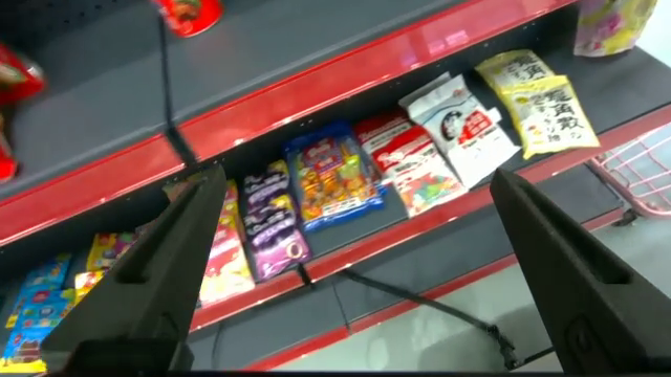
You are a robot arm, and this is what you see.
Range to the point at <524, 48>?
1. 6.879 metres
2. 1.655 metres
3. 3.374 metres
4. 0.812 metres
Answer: 4. 0.812 metres
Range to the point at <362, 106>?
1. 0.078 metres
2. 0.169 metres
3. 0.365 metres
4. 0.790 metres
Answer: 4. 0.790 metres
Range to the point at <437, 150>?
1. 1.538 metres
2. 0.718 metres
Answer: 2. 0.718 metres
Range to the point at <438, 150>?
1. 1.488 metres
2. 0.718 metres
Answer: 2. 0.718 metres
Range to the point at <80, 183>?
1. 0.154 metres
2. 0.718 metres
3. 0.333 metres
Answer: 3. 0.333 metres
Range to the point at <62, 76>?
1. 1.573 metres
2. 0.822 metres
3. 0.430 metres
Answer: 3. 0.430 metres
